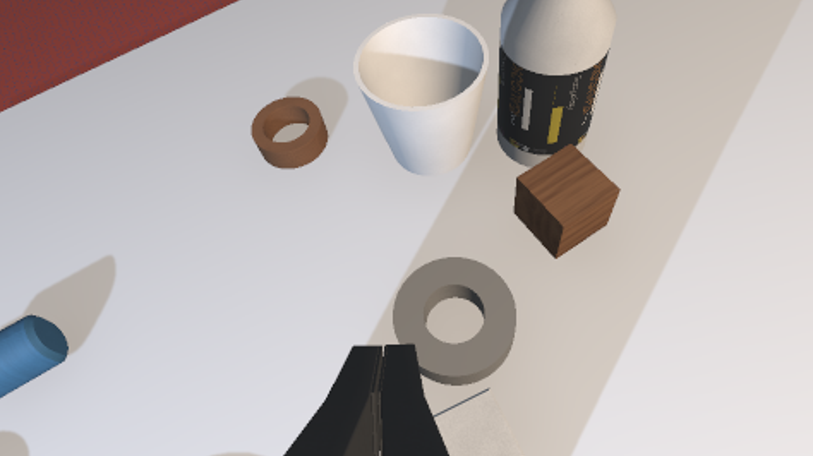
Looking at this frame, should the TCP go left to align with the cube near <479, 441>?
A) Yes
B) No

B

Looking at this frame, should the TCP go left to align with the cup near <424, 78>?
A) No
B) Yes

A

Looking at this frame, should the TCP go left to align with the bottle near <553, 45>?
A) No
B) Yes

A

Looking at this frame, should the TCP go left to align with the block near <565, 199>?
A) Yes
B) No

B

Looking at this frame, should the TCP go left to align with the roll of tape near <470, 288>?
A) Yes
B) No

B

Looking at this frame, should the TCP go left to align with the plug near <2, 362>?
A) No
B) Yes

B

